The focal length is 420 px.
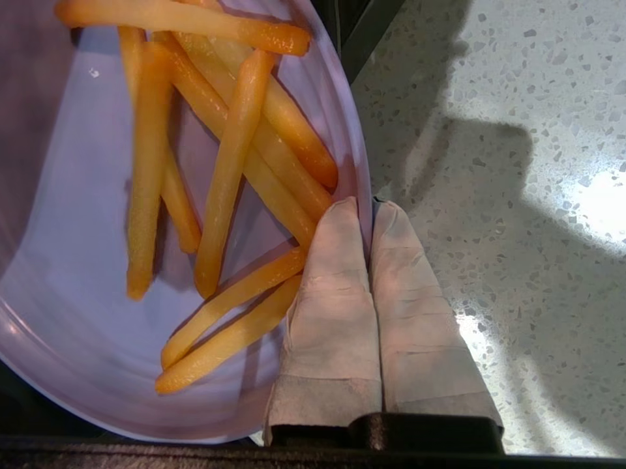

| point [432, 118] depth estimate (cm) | 18.0 |
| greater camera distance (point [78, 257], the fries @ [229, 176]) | point [78, 257] |
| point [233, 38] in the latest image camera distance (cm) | 13.0 |
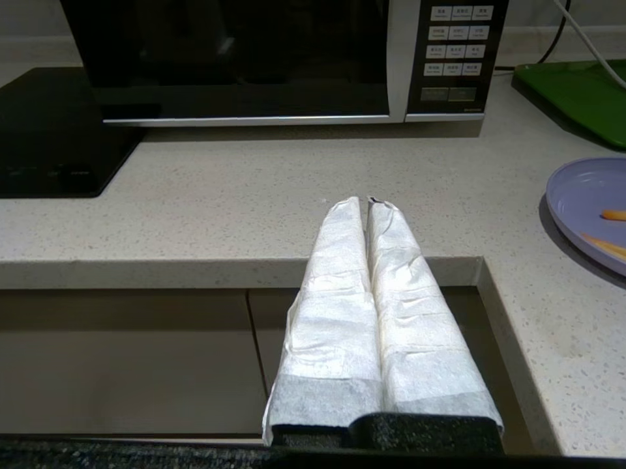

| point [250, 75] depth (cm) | 49.9 |
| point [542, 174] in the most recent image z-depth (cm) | 48.0 |
